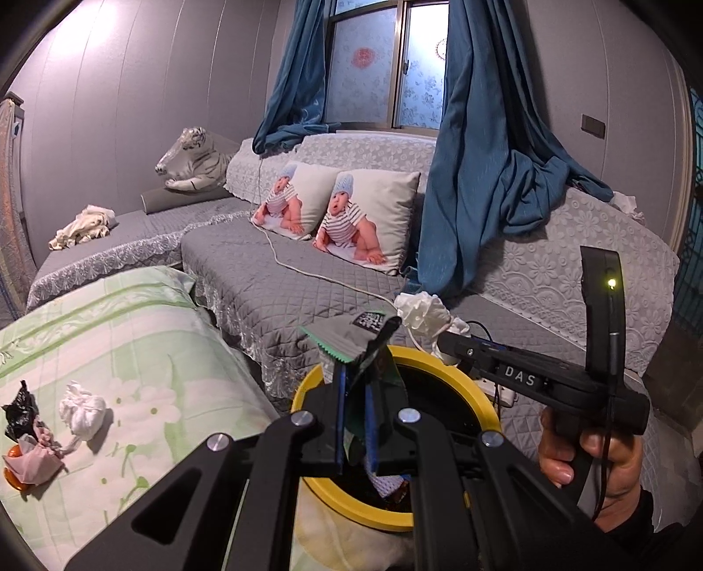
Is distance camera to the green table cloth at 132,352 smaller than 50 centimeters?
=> Yes.
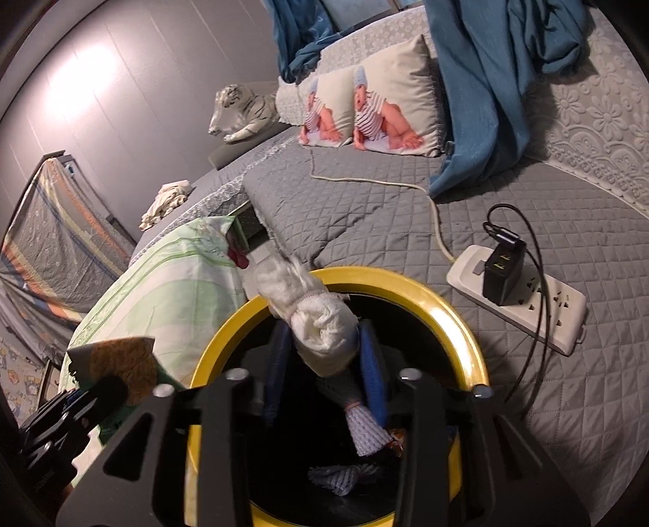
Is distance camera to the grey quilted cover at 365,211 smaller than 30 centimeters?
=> No.
